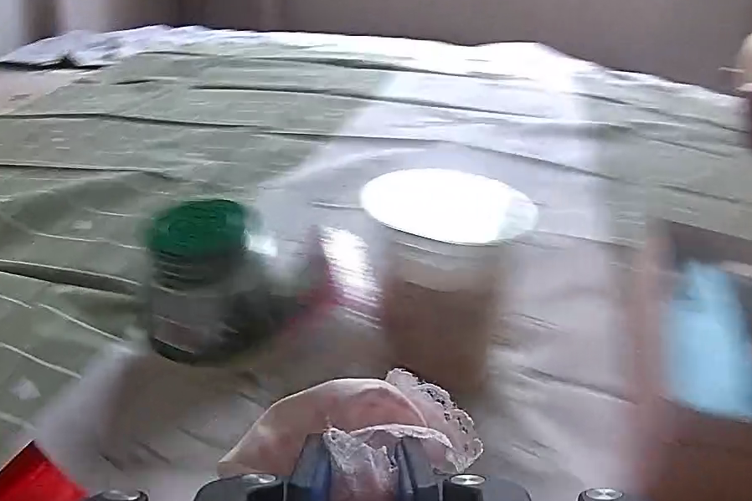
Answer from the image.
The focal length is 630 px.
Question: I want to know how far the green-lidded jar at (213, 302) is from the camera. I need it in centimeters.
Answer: Approximately 32.2 centimeters.

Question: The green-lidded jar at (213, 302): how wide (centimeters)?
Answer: I'd say 6.6 centimeters.

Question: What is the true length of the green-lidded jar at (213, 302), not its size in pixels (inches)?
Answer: It's about 3.6 inches long.

